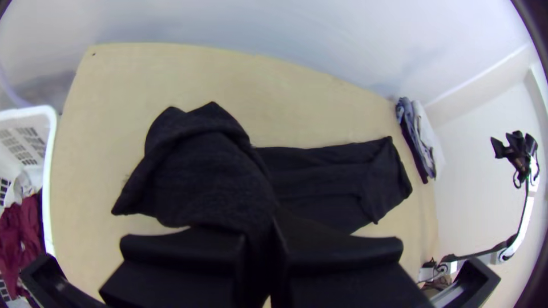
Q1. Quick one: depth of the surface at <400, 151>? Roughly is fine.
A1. 54 centimetres

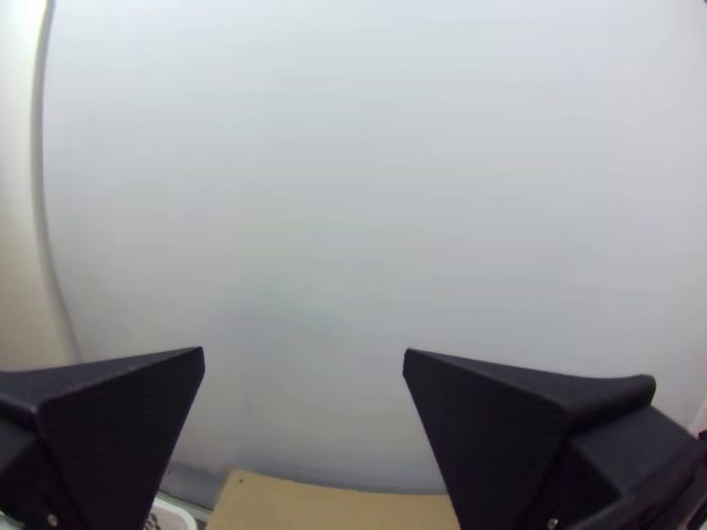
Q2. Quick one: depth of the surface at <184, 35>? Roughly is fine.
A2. 37 centimetres

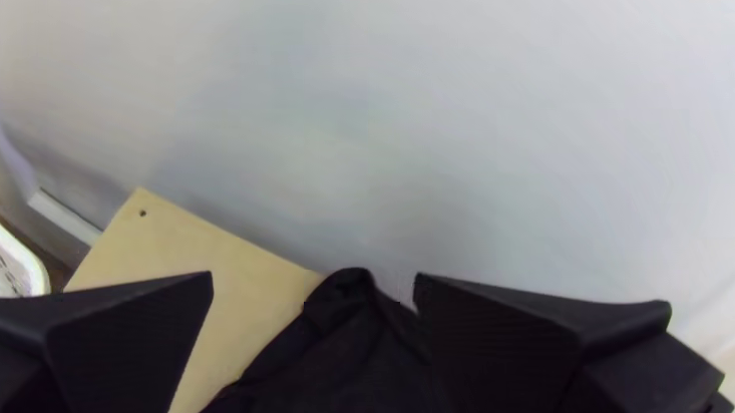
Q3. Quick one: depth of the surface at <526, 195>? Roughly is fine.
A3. 32 centimetres

